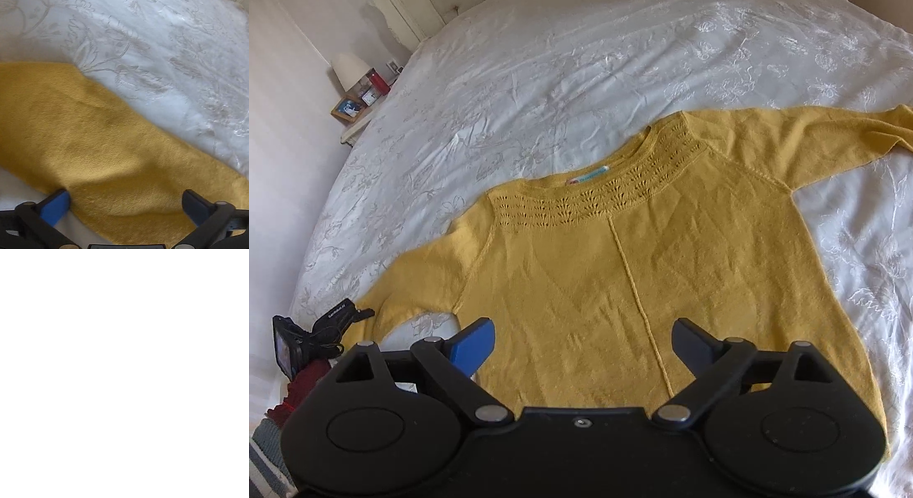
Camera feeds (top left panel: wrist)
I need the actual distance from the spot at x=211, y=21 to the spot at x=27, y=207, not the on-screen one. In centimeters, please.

53.3 cm

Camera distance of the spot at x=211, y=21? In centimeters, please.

42.2 cm

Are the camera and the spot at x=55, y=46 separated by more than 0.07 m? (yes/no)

yes

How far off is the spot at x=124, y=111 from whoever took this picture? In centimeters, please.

15.1 cm

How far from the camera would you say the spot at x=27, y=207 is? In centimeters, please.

8.0 cm

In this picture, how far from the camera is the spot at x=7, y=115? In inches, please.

4.1 in

